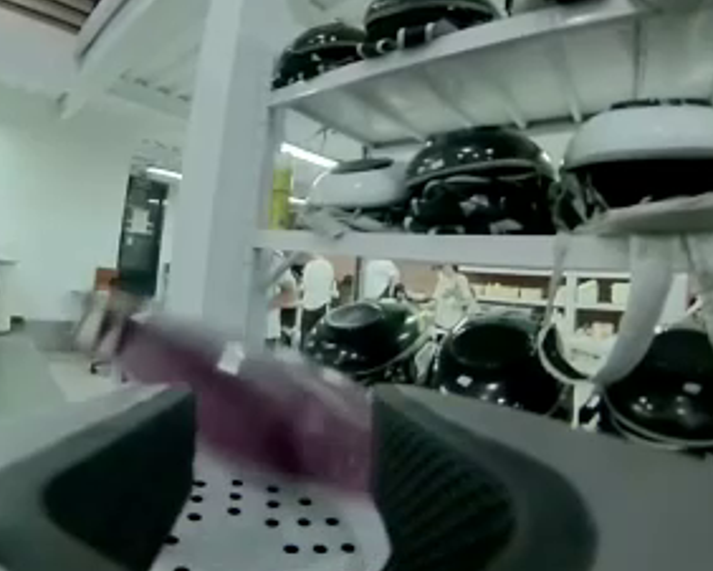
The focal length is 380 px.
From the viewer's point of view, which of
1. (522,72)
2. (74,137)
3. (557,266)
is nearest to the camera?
(557,266)

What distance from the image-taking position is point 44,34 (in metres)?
2.056

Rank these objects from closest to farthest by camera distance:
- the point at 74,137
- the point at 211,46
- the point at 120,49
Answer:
the point at 211,46
the point at 120,49
the point at 74,137

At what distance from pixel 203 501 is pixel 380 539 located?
0.507ft

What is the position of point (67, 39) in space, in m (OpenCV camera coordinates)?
(-2.446, -2.024, 2.212)

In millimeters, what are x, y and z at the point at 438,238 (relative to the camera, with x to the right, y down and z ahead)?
(157, -85, 729)

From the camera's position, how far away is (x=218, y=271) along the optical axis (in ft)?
3.332

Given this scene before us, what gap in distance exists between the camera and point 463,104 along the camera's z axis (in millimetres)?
1011

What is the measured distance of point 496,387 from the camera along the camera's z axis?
780mm

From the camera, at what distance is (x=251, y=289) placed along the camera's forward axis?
1087 millimetres

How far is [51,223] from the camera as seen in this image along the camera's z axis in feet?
11.000

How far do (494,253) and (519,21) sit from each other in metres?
0.440

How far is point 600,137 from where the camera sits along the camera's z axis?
550 millimetres

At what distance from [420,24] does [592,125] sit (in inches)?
15.78

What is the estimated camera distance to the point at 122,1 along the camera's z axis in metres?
1.684

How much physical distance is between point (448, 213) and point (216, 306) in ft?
2.210

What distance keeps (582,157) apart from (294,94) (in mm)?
732

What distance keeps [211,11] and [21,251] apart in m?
3.776

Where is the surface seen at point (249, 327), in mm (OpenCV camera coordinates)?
(-309, 129, 1105)

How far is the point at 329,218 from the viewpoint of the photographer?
2.835ft

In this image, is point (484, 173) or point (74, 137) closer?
point (484, 173)

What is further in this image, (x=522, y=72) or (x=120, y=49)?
(x=120, y=49)

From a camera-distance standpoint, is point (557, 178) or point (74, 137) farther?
point (74, 137)
